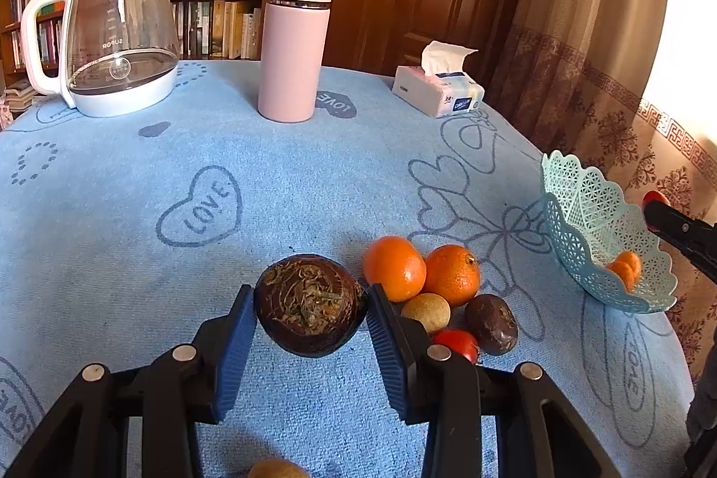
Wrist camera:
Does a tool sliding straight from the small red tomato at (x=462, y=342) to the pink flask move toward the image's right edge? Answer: No
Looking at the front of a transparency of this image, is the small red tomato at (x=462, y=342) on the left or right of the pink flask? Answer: Right
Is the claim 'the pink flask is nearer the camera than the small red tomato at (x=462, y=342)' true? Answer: No
